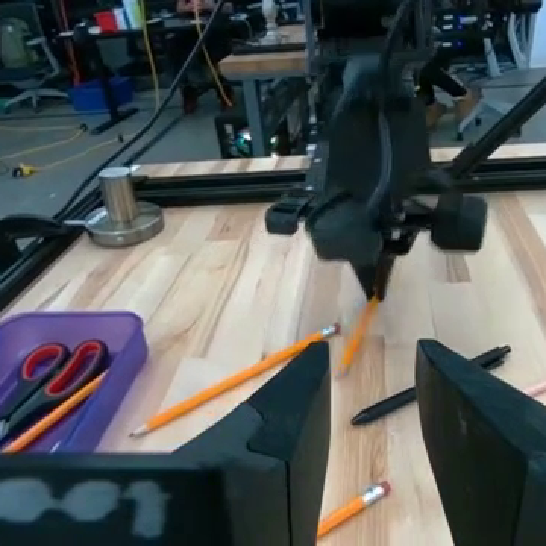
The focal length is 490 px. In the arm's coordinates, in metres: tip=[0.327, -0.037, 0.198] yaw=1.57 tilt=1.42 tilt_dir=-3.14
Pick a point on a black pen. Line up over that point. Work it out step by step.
Black pen: at (378, 410)
Spot straight below the gripper: below the image
Offset right in the image ≈ 0.012 m
Offset up in the image ≈ 0.179 m
Image right, in the arm's axes = (cos(yaw), sin(yaw)) = (cos(1.57), sin(1.57)) = (0.001, 1.000)
Image up, in the arm's axes = (-sin(yaw), cos(yaw)) = (-1.000, 0.001)
Move = offset right × image right + offset up × image up = 0.012 × (0.001, 1.000) + 0.179 × (-1.000, 0.001) = (-0.179, 0.012) m
Target = tip + move = (0.327, -0.037) + (-0.179, 0.012) = (0.148, -0.025) m
Length of the move = √((-0.179)² + 0.012²) = 0.179 m
Lined up before moving (within 0.02 m)? 0.179 ≥ 0.02, so no
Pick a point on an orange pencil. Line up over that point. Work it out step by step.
Orange pencil: at (31, 434)
Spot straight below the gripper: below the image
Offset right in the image ≈ -0.241 m
Offset up in the image ≈ 0.171 m
Image right, in the arm's axes = (cos(yaw), sin(yaw)) = (cos(1.57), sin(1.57)) = (0.001, 1.000)
Image up, in the arm's axes = (-sin(yaw), cos(yaw)) = (-1.000, 0.001)
Move = offset right × image right + offset up × image up = -0.241 × (0.001, 1.000) + 0.171 × (-1.000, 0.001) = (-0.171, -0.241) m
Target = tip + move = (0.327, -0.037) + (-0.171, -0.241) = (0.156, -0.278) m
Length of the move = √((-0.171)² + (-0.241)²) = 0.296 m
Lined up before moving (within 0.02 m)? 0.296 ≥ 0.02, so no
